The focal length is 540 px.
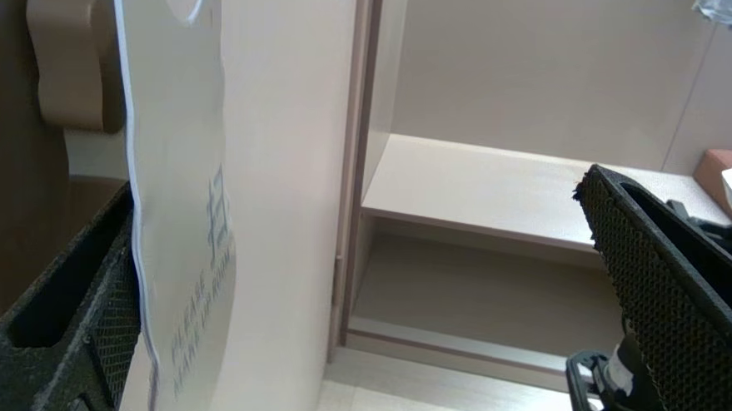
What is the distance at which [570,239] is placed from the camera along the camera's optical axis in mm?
1164

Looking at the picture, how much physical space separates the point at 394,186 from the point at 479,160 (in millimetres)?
296

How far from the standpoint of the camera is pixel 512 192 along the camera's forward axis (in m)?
1.343

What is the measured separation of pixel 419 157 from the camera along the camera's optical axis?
1448 mm

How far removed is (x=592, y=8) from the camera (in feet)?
4.306

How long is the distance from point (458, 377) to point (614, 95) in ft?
2.641

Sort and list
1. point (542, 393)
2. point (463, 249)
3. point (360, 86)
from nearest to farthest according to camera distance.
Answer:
point (360, 86) < point (542, 393) < point (463, 249)

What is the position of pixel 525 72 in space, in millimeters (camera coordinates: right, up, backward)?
(408, 341, -1412)

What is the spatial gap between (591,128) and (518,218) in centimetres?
39.1

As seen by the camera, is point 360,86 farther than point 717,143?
No

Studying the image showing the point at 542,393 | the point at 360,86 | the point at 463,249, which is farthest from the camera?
the point at 463,249

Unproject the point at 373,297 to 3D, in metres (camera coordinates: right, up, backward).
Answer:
(0.017, -0.240, -1.414)

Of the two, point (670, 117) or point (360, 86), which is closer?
point (360, 86)

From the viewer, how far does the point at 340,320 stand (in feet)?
4.239

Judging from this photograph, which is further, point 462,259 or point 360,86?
point 462,259

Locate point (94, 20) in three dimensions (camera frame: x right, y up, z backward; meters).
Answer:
(-0.057, 0.039, -0.110)

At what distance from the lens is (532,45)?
137.8 cm

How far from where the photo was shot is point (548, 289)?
1.552m

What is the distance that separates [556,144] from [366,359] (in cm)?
76.6

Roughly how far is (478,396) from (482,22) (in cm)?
90.7

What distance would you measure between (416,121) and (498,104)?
22.3 cm

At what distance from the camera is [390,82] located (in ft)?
4.301

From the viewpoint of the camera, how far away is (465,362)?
130.6 centimetres
